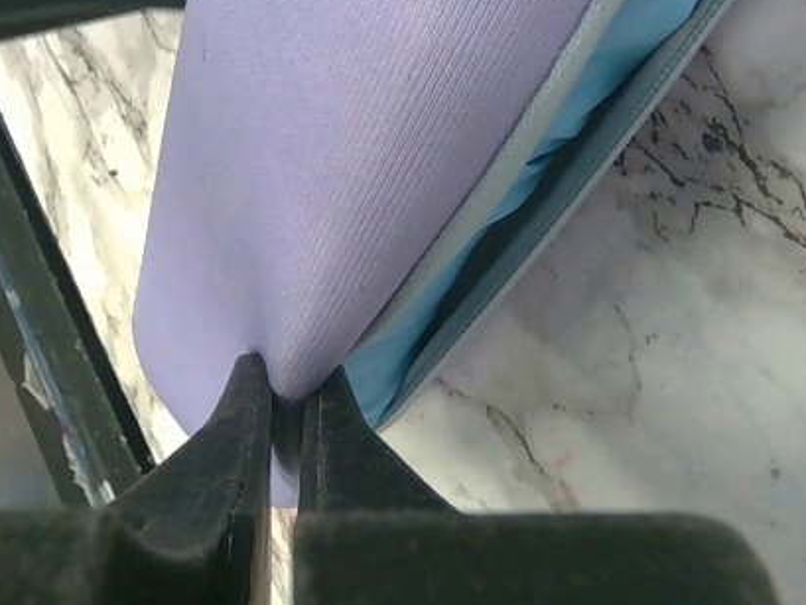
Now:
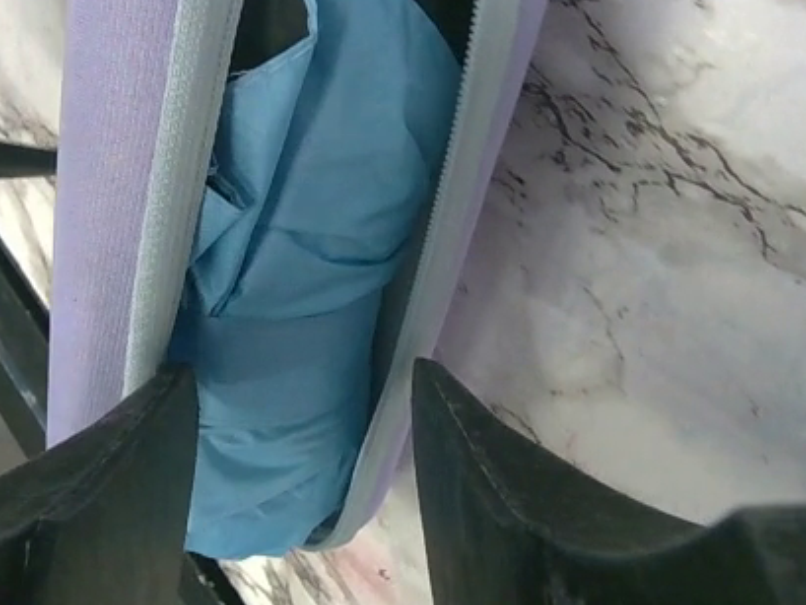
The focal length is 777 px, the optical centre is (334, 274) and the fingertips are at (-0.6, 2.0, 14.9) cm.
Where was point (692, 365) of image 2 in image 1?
[716, 410]
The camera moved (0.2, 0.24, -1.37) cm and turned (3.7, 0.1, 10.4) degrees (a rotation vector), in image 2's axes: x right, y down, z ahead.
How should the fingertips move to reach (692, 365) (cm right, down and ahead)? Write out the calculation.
Same point in image 1: (716, 410)
Lens distortion: small
Without the rotation = (716, 410) rotated by (-3.7, -0.1, -10.4) degrees = (741, 390)
Shift in x = 741 - 692 = 49 px
Pixels from centre = 741 - 334 = 407 px
Depth = (focal length * move right - pixels from centre * move ahead) / shift = (777 * 0.2 - 407 * (-1.37)) / 49 = (155.4 - (-557.59)) / 49 = 712.99 / 49 = 14.6 cm
Right of the camera = (x - centre x) * depth / focal length = (692 - 334) * 14.6 / 777 = 6.7 cm
Down from the camera = (y - centre y) * depth / focal length = (365 - 274) * 14.6 / 777 = 1.7 cm
From the fingertips = (right, down, depth) - fingertips = (6.7, 1.7, 14.6) - (-0.6, 2.0, 14.9) = (7.3, -0.3, -0.3) cm
Would the fingertips close on that exact spot? no
